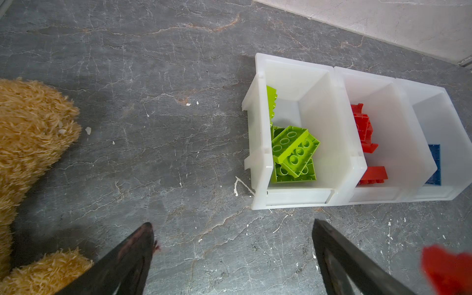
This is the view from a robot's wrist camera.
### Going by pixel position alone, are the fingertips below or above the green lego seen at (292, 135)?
below

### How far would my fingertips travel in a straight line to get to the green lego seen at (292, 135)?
roughly 6.8 inches

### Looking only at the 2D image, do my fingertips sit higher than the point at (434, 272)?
yes

